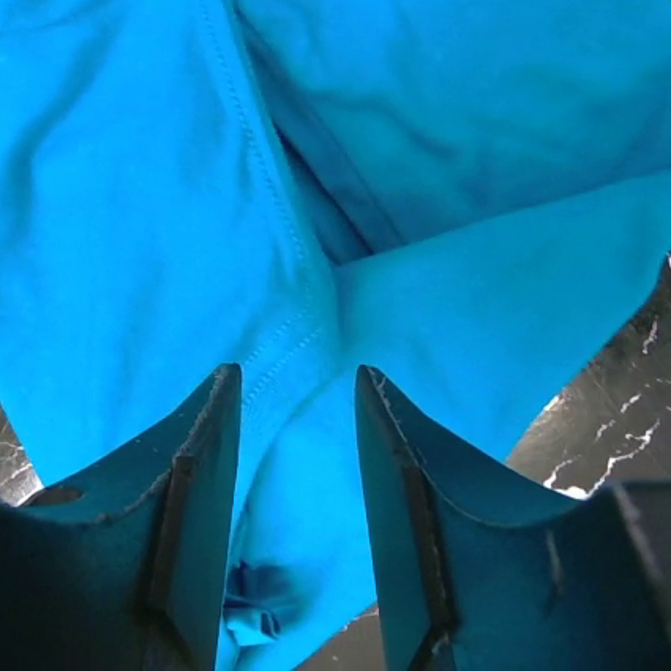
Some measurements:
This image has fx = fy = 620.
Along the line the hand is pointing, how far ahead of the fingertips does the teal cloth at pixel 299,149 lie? About 0.084m
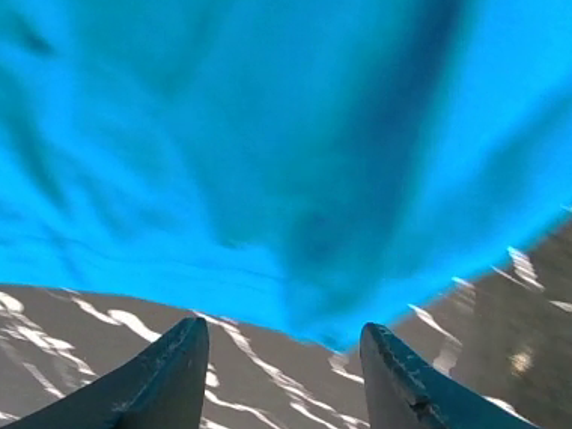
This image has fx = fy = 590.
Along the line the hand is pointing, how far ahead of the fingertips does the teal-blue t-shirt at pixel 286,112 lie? About 0.053m
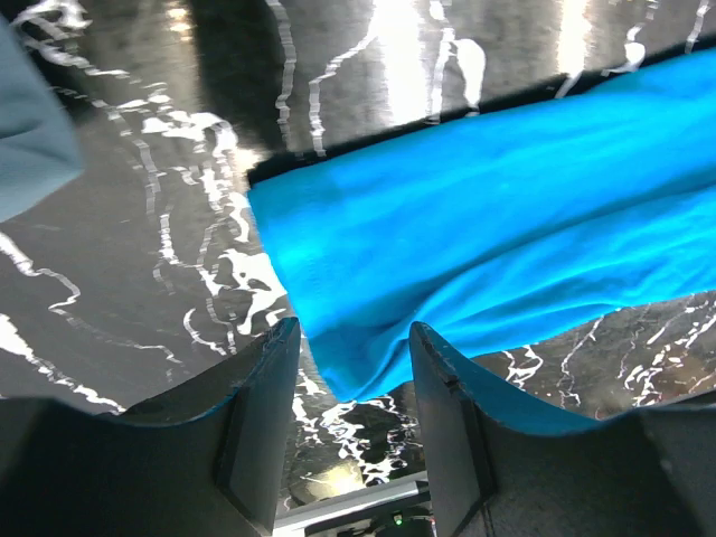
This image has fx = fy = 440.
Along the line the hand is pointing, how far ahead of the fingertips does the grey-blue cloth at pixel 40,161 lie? About 0.025m
